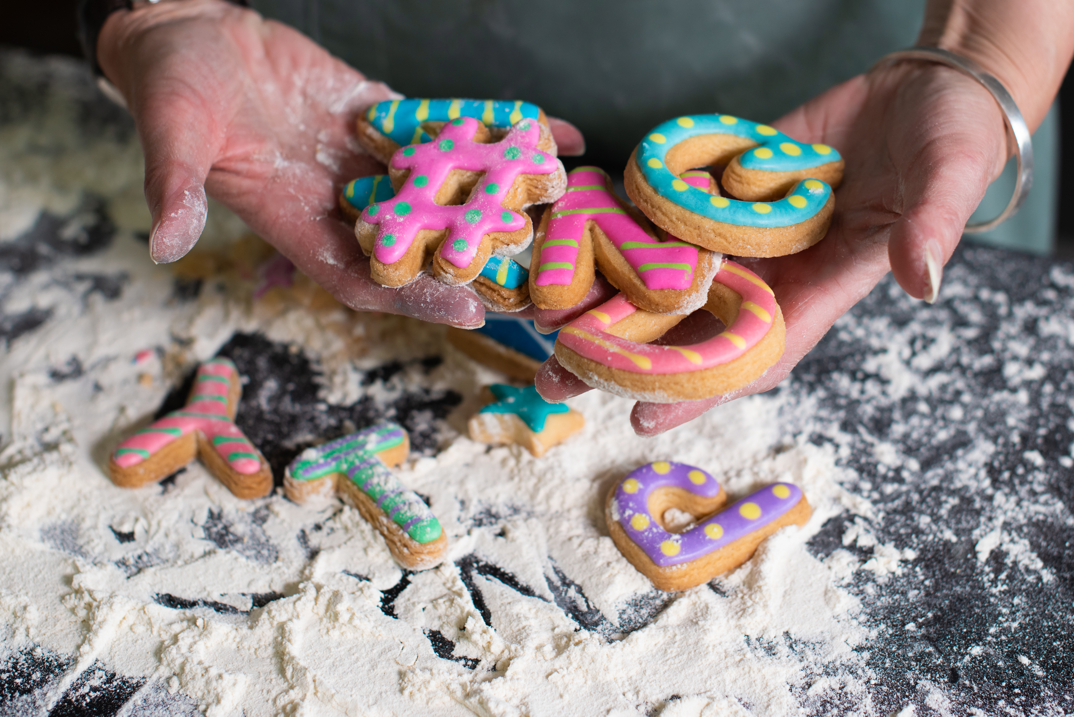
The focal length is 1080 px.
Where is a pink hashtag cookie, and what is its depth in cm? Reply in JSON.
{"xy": [460, 201], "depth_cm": 35.8}
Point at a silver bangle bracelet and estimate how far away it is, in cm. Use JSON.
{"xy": [1009, 120], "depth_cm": 36.7}
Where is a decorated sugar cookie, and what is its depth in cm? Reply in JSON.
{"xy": [678, 367], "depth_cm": 30.2}
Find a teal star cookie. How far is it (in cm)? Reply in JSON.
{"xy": [523, 405], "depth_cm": 36.9}
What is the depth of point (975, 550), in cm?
35.0
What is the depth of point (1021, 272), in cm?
46.4
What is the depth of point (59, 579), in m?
0.331
